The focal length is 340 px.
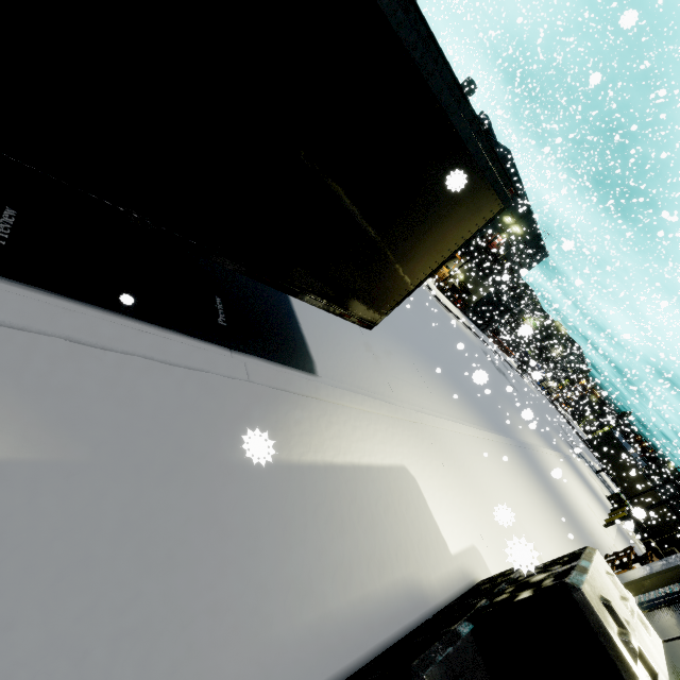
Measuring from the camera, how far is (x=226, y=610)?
2.55 meters

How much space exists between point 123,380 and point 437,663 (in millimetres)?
3398

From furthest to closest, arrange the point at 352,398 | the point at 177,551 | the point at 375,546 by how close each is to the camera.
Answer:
the point at 352,398
the point at 375,546
the point at 177,551

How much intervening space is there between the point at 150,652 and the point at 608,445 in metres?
49.2

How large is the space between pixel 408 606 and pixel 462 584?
5.35ft

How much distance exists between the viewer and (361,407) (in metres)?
6.24

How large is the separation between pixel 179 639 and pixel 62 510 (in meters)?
1.14

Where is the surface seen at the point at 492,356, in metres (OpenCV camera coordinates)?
(17.69, 1.91, 39.44)

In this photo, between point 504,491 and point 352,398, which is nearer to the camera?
point 352,398

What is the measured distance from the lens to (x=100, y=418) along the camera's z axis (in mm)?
2766

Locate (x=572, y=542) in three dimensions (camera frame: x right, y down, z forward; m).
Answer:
(7.85, 6.85, 11.50)

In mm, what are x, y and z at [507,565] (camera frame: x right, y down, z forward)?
(3265, 4405, 6633)

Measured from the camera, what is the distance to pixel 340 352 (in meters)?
7.90

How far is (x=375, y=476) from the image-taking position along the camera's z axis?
5.20 m

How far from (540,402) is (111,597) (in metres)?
59.2

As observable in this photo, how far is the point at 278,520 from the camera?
3.40m

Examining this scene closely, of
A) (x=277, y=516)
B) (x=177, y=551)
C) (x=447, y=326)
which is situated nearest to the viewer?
(x=177, y=551)

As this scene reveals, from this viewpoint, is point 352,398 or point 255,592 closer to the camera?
point 255,592

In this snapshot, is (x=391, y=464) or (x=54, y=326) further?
(x=391, y=464)

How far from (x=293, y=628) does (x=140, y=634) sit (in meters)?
1.26

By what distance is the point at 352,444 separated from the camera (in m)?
5.27

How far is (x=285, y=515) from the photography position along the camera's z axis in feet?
11.5

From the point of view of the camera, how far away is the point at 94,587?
2104mm
